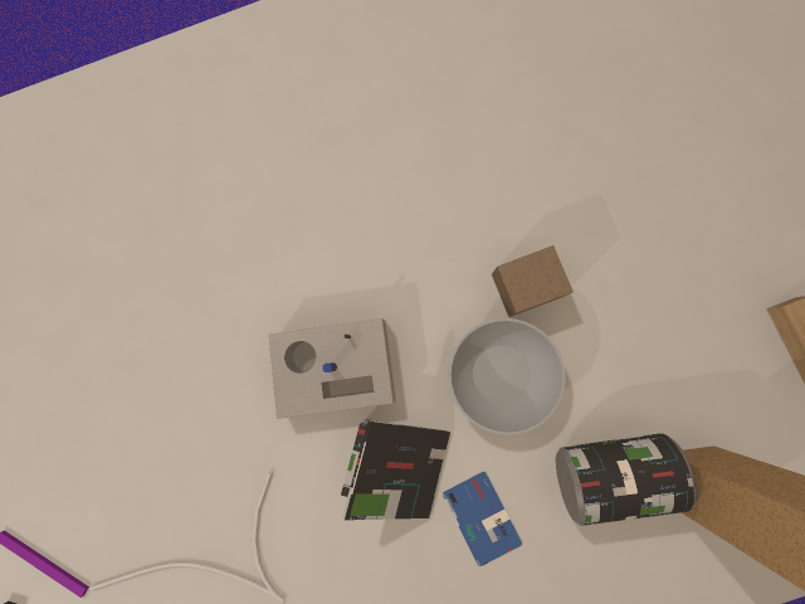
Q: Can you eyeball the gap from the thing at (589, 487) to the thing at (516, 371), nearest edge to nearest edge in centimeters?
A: 3.1 centimeters.
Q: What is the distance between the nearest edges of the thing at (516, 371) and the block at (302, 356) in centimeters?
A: 6.2 centimeters.
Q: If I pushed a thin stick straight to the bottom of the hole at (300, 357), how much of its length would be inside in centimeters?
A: 3.1 centimeters.
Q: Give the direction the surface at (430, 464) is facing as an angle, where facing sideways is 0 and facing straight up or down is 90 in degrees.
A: 49 degrees.
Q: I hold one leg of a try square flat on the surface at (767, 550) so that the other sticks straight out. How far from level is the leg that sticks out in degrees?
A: 0 degrees.
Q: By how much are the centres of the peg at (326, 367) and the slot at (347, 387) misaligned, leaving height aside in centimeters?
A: 2.7 centimeters.
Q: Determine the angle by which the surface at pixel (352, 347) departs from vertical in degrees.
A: 90 degrees.
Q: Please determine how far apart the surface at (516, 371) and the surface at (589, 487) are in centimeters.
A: 13.5 centimeters.
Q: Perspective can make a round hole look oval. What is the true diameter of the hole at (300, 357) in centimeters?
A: 3.5 centimeters.
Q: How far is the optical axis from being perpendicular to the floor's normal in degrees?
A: 82 degrees.
